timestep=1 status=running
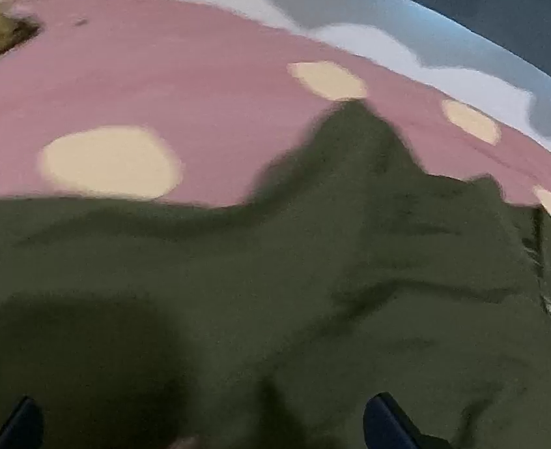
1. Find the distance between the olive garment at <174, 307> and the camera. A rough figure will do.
About 19 cm.
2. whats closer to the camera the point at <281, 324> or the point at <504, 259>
The point at <281, 324>.
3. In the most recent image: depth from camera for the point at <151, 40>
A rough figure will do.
About 47 cm.
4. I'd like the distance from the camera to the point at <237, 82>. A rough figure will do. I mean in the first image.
About 42 cm.
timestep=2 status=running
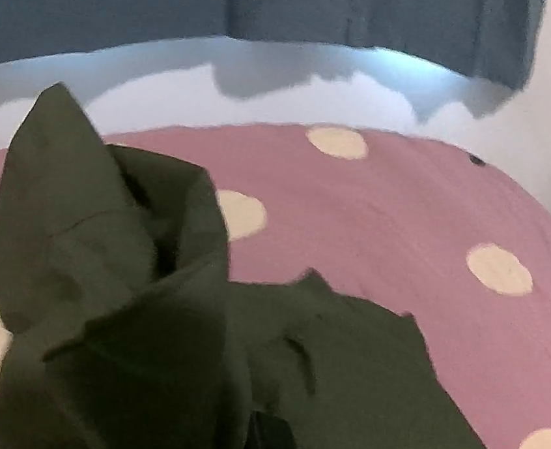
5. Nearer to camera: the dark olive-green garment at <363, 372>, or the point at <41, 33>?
The dark olive-green garment at <363, 372>.
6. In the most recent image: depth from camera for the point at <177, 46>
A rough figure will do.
About 69 cm.
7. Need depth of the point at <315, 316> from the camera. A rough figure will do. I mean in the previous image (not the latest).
About 21 cm.
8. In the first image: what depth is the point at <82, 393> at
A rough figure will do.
About 14 cm.
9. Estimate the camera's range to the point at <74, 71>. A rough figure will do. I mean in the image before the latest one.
About 37 cm.
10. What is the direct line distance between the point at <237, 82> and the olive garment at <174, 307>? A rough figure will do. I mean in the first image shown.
About 31 cm.
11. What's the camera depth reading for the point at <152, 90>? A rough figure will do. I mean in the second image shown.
About 73 cm.
